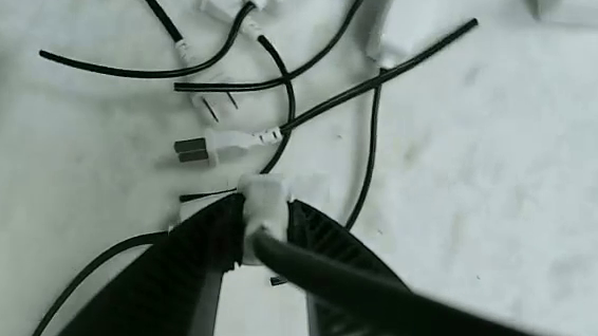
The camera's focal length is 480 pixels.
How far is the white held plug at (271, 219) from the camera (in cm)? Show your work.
True size ≈ 1.2 cm
Opposite edges: (244, 221), (287, 218)
Size in the image = √((287 − 244)² + (221 − 218)²) = 43 px
Depth = focal length × true size / size in the image = 480 × 1.2 / 43 = 13.4 cm
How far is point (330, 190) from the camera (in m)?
0.24
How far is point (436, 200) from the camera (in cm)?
24.0
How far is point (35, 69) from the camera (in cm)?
27.8
